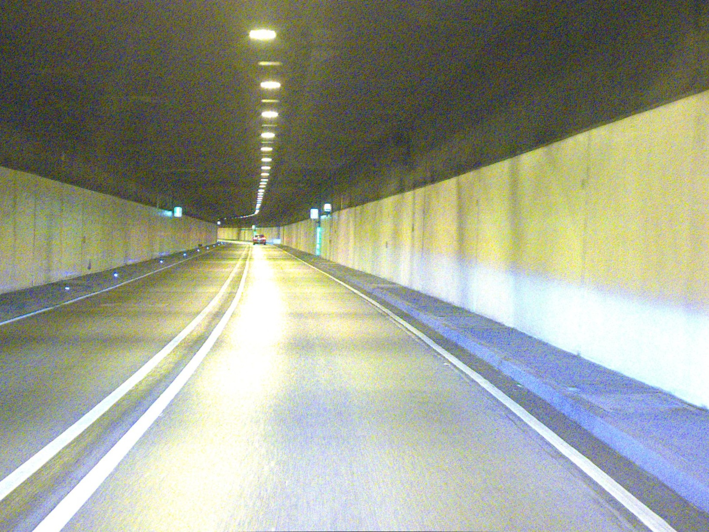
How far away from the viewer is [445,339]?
2220 centimetres

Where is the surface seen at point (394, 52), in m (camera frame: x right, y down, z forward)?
(0.75, -3.92, 28.16)

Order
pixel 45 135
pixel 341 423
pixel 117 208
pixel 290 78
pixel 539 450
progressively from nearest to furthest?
pixel 539 450
pixel 341 423
pixel 290 78
pixel 45 135
pixel 117 208

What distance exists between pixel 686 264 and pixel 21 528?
7.31 metres

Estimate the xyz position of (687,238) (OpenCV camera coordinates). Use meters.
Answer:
(2.95, -0.24, 13.42)

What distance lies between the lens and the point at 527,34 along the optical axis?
23958 millimetres

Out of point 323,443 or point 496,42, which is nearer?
point 323,443

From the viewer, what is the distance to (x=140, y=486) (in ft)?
30.5

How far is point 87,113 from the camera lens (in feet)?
143

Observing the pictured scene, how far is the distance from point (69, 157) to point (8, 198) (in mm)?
8755

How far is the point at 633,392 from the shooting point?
13738 millimetres

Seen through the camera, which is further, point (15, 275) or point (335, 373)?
point (15, 275)

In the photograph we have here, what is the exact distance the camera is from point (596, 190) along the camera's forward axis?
1784cm

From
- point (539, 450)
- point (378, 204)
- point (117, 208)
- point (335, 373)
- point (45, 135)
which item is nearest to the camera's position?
point (539, 450)

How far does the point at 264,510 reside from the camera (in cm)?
851

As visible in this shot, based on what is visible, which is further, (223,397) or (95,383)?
(95,383)

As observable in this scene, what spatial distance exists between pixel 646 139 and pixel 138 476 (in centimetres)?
755

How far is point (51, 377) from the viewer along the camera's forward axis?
1624cm

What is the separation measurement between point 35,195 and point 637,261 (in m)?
22.2

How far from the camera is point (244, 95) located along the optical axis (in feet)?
123

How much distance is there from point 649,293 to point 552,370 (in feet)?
4.84

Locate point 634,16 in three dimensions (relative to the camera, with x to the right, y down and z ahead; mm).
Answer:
(2965, -2624, 16053)

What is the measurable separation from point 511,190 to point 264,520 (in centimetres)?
1750
